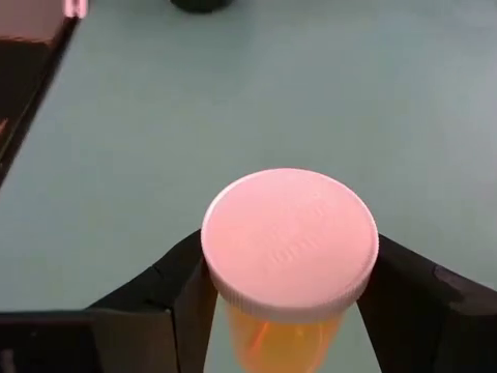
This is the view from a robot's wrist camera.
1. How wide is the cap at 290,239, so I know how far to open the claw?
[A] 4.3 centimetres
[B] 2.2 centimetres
A
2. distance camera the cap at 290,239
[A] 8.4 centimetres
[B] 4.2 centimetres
A
